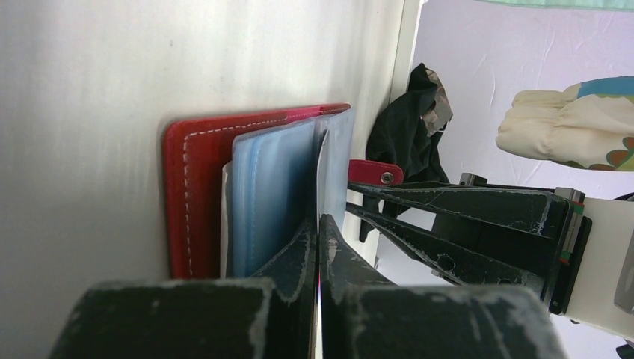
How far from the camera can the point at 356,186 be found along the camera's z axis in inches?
8.33

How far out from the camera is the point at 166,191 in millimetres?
72

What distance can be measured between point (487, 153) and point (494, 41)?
20.4 cm

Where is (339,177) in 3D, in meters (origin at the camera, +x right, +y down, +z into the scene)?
(0.010, -0.002, 0.185)

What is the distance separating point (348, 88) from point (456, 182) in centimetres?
47.8

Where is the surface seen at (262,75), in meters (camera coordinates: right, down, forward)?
(-0.020, -0.035, 0.106)

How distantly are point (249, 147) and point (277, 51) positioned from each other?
1.73 inches

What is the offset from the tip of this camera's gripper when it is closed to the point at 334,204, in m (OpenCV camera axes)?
(0.009, -0.005, 0.032)

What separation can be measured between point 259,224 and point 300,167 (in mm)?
37

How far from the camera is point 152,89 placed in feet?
0.21

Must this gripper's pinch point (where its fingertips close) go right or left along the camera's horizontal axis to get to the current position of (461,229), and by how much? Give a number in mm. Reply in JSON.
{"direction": "right", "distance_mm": 89}

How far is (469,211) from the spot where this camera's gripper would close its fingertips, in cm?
8.8

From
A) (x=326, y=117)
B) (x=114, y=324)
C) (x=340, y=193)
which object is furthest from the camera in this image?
(x=340, y=193)

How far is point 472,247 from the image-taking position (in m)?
0.19

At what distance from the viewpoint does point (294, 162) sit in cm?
12.1

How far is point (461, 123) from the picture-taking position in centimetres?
61.2

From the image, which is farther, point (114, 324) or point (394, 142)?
point (394, 142)

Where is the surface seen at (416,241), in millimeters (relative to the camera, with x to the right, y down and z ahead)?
(56, 36, 192)

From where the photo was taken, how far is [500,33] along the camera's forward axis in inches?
22.78

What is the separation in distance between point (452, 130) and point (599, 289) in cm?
50.8

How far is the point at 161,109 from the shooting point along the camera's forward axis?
6.8cm

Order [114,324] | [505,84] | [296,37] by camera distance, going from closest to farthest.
[114,324], [296,37], [505,84]

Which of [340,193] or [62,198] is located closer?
[62,198]

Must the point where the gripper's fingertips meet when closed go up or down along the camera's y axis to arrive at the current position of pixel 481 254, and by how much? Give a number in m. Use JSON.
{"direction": "down", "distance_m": 0.021}

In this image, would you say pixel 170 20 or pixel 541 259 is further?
pixel 541 259

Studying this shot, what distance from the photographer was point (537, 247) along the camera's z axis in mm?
160

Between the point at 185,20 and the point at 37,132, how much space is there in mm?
39
